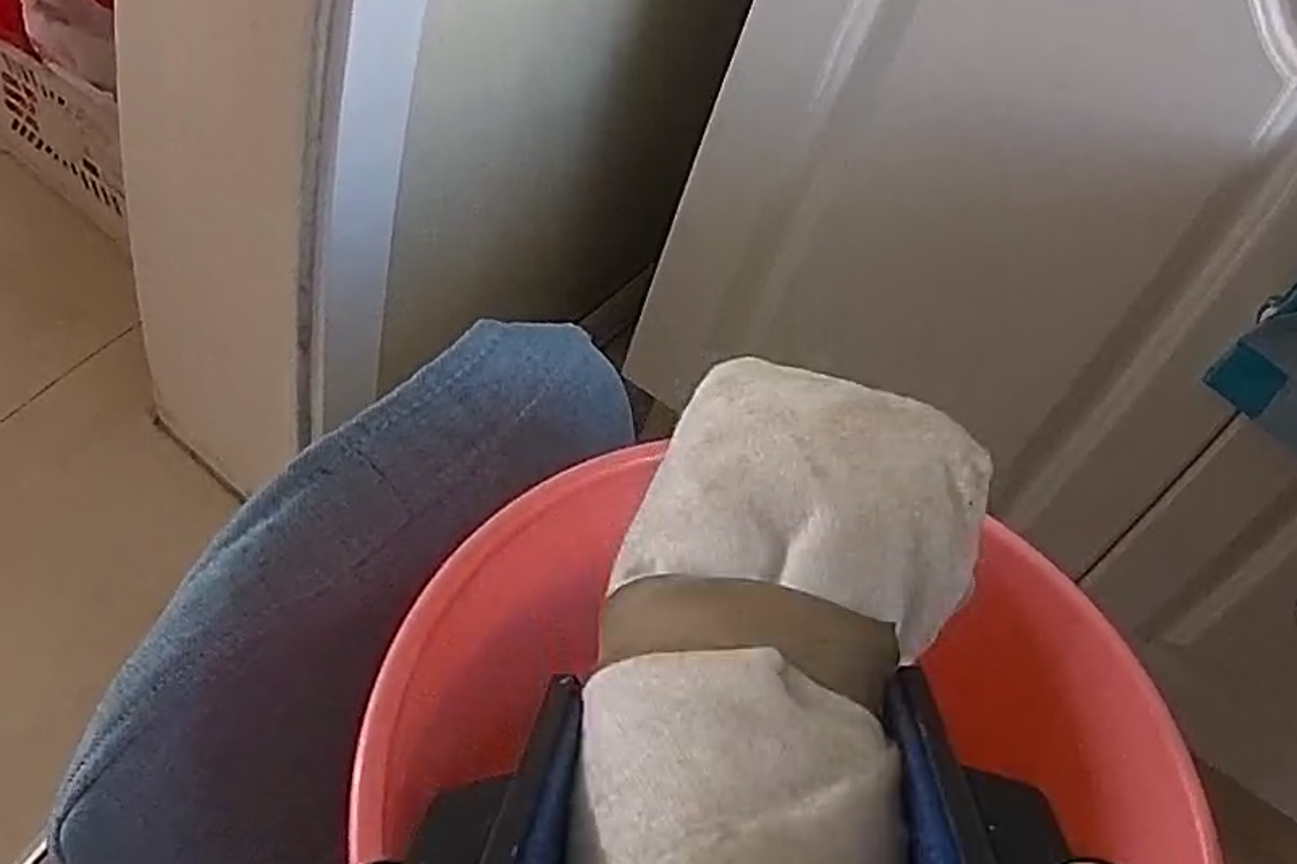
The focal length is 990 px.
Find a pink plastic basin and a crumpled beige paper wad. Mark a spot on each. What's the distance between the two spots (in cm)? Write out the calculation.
Pink plastic basin: at (1123, 814), depth ~ 24.1 cm
Crumpled beige paper wad: at (771, 687), depth ~ 10.2 cm
Gap across the image ~ 12.5 cm
Depth gap = 24.1 - 10.2 = 13.9 cm
Distance = sqrt(gap across the image**2 + depth gap**2) = sqrt(12.5**2 + 13.9**2) = 18.7 cm
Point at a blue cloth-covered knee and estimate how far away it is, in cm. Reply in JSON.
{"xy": [301, 638], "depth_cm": 22.7}
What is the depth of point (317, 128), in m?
0.412
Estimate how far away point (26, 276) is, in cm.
80.4
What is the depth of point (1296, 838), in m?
0.767
